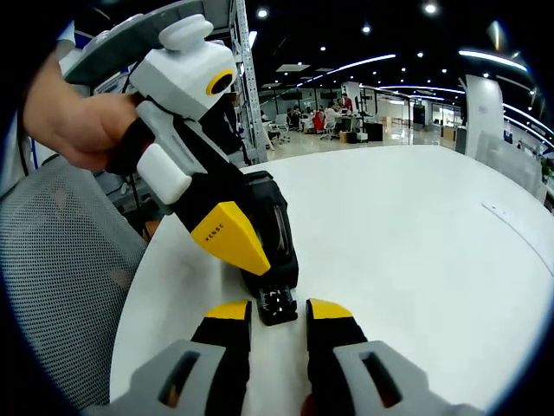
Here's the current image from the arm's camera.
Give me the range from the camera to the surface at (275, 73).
Looks like 446.0 centimetres.
